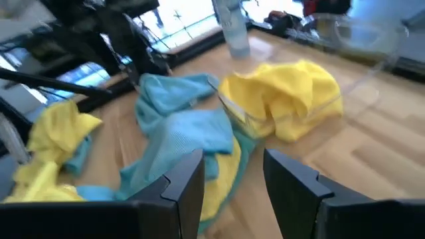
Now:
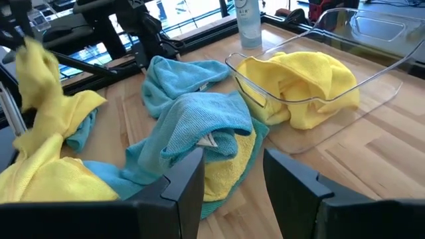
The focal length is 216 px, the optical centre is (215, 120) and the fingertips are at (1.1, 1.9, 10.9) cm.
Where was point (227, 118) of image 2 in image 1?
[207, 141]
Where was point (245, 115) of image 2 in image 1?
[227, 134]
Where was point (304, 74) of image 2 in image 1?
[284, 88]
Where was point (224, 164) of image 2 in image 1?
[208, 184]
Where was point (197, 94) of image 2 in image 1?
[182, 115]
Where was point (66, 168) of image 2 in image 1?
[59, 197]
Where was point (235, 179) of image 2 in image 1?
[222, 197]
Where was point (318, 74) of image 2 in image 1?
[298, 85]
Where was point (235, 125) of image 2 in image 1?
[214, 147]
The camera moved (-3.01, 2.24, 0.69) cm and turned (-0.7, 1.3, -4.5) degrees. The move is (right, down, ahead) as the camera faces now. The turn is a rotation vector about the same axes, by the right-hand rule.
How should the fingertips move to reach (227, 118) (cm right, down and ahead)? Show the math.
Same point in image 1: (207, 141)
Lens distortion: small
Corrected for the turn = (207, 141) rotated by (0.7, -1.3, 4.5) degrees = (201, 137)
Parallax in x = 201 − 227 = -26 px
Pixels from centre = 201 − 215 = -14 px
Depth = (focal length × move right − pixels from centre × move ahead) / parallax = (216 × (-3.01) − (-14) × 0.69) / (-26) = (-650.16 − (-9.66)) / (-26) = -640.5 / (-26) = 24.6 cm
Right of the camera = (x − centre x) × depth / focal length = (227 − 215) × 24.6 / 216 = 1.4 cm
Down from the camera = (y − centre y) × depth / focal length = (118 − 120) × 24.6 / 216 = -0.2 cm
Offset = (right, down, depth) − fingertips = (1.4, -0.2, 24.6) − (1.1, 1.9, 10.9) = (0.3, -2.1, 13.7) cm
Is that point where the fingertips would close? no
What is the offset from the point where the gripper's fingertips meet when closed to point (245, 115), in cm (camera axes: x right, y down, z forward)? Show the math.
Same point in image 1: (227, 134)
Lens distortion: small
Corrected for the turn = (227, 134) rotated by (0.7, -1.3, 4.5) degrees = (221, 132)
Parallax in x = 221 − 245 = -24 px
Pixels from centre = 221 − 215 = 6 px
Depth = (focal length × move right − pixels from centre × move ahead) / parallax = (216 × (-3.01) − 6 × 0.69) / (-24) = (-650.16 − 4.14) / (-24) = -654.3 / (-24) = 27.3 cm
Right of the camera = (x − centre x) × depth / focal length = (245 − 215) × 27.3 / 216 = 3.8 cm
Down from the camera = (y − centre y) × depth / focal length = (115 − 120) × 27.3 / 216 = -0.6 cm
Offset = (right, down, depth) − fingertips = (3.8, -0.6, 27.3) − (1.1, 1.9, 10.9) = (2.7, -2.5, 16.4) cm
Is that point where the fingertips would close? no
